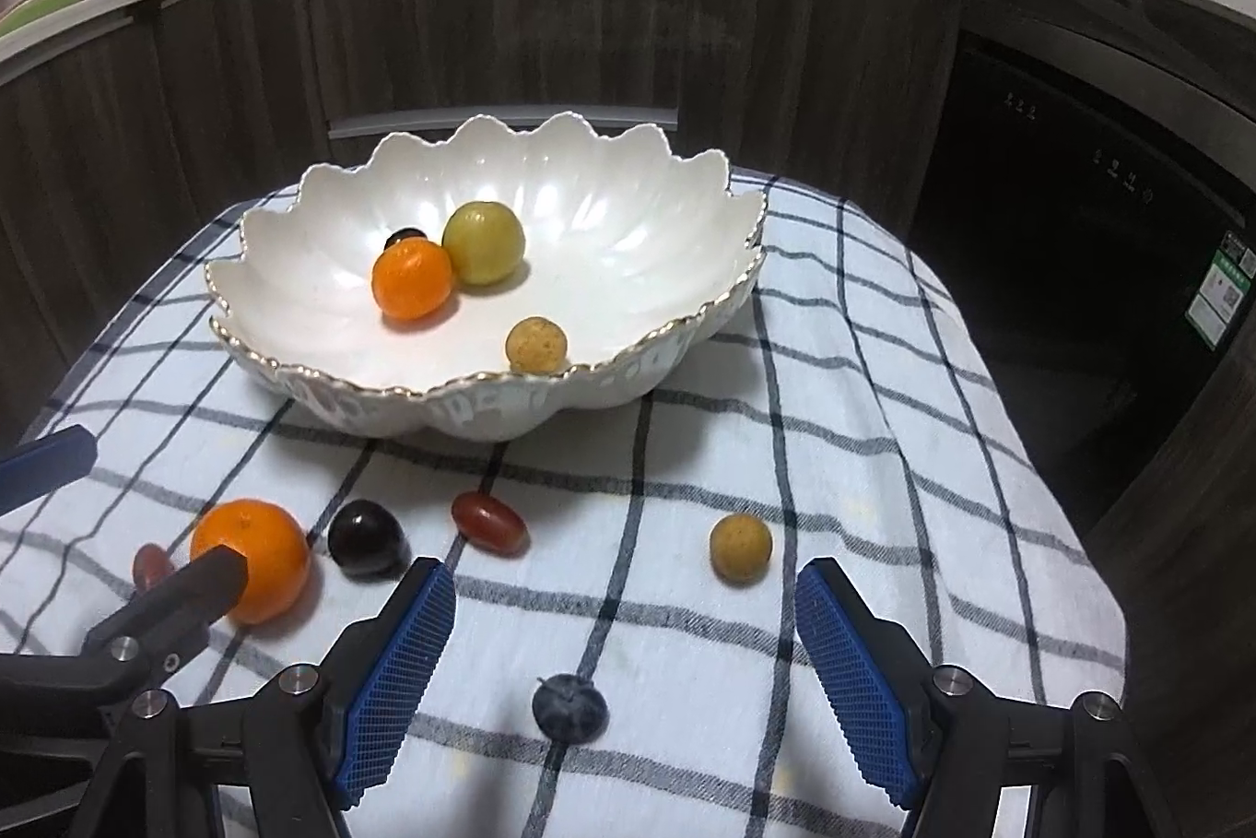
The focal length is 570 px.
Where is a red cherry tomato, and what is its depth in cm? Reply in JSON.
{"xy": [488, 523], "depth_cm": 19.2}
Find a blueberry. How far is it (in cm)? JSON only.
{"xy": [569, 707], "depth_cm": 14.5}
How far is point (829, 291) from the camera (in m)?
0.32
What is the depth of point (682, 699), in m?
0.16
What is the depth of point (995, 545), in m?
0.19
